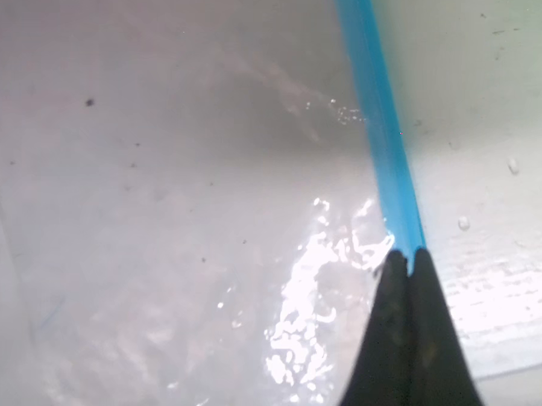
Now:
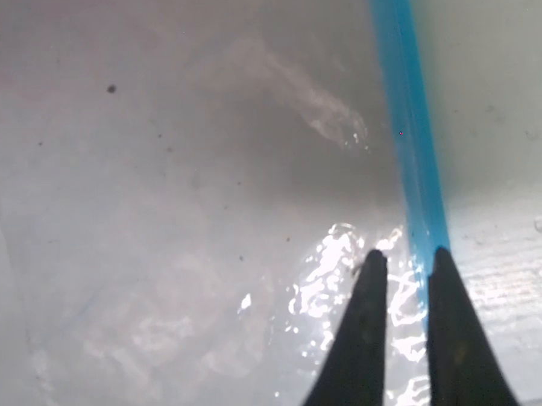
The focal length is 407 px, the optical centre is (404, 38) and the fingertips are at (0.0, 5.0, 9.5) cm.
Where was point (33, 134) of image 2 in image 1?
[33, 140]
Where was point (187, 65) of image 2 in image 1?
[172, 73]
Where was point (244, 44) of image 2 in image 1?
[225, 52]
